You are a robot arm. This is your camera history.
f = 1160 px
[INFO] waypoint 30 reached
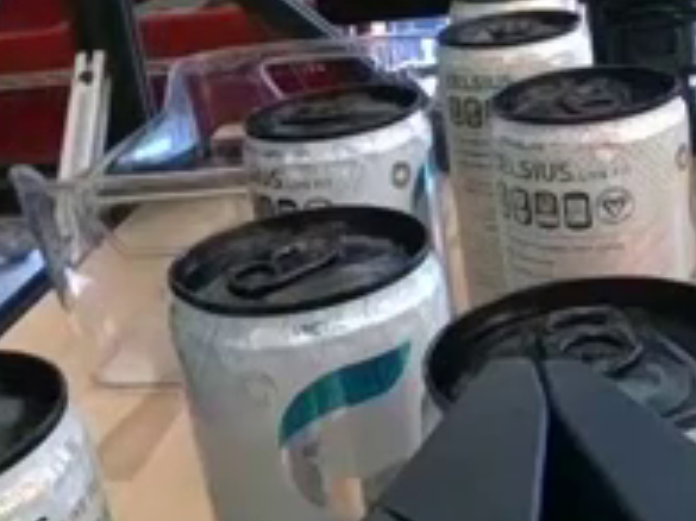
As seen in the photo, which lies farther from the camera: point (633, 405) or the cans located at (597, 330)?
The cans located at (597, 330).
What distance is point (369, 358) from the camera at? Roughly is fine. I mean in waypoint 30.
About 23 cm.
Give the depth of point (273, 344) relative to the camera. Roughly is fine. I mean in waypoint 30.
About 22 cm.
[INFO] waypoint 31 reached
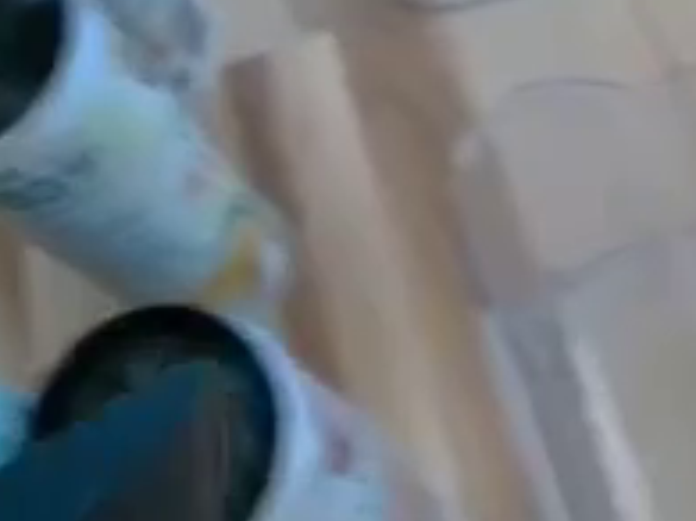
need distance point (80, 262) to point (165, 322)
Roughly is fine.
About 10 cm.
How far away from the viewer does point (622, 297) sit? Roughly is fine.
About 37 cm.
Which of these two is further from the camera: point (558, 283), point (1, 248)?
Point (1, 248).
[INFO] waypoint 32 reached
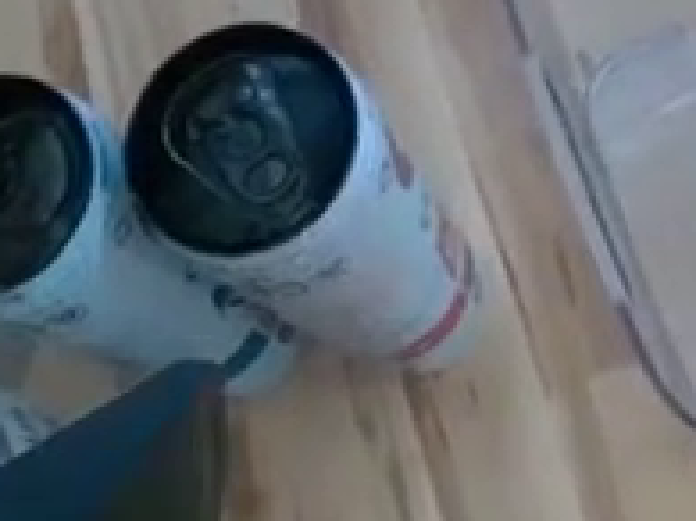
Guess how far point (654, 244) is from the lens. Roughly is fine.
About 38 cm.
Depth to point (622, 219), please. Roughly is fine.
About 38 cm.
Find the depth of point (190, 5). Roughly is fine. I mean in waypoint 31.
About 42 cm.
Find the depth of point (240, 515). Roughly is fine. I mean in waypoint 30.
About 24 cm.
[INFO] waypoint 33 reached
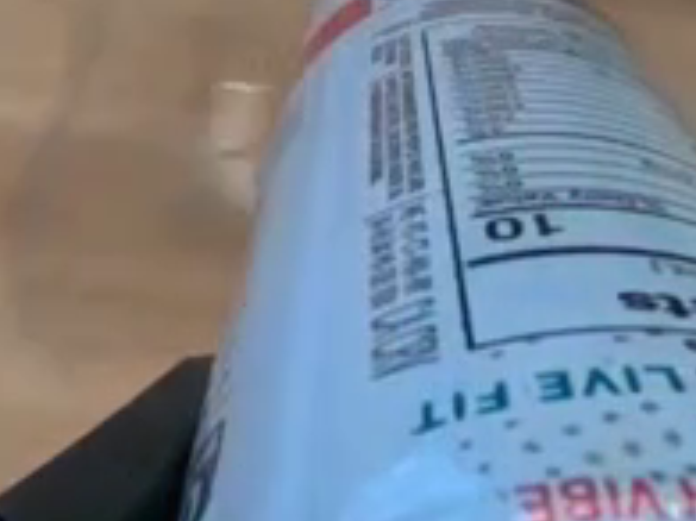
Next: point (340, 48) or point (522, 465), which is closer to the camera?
Point (522, 465).
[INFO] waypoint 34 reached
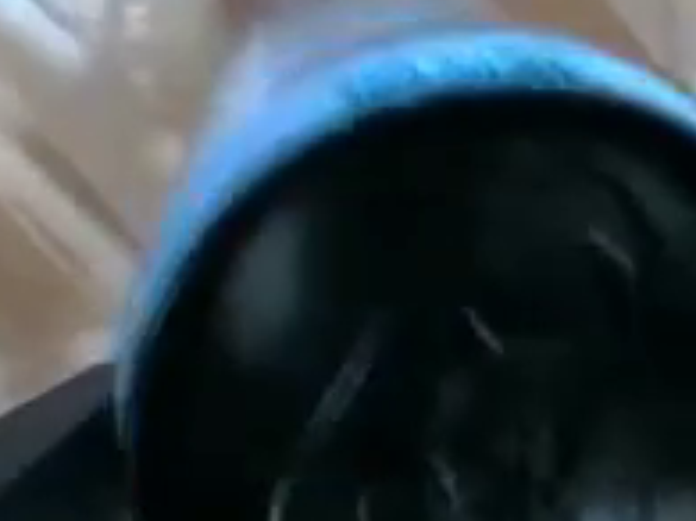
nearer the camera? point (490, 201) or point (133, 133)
Point (490, 201).
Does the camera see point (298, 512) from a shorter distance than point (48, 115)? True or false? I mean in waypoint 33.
True.
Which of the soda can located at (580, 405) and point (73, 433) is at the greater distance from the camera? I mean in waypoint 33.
Point (73, 433).
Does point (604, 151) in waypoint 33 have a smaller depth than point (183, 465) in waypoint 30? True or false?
True.
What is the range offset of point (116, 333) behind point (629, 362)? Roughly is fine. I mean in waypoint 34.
About 16 cm.
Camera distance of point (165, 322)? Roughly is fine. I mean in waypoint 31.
About 23 cm.
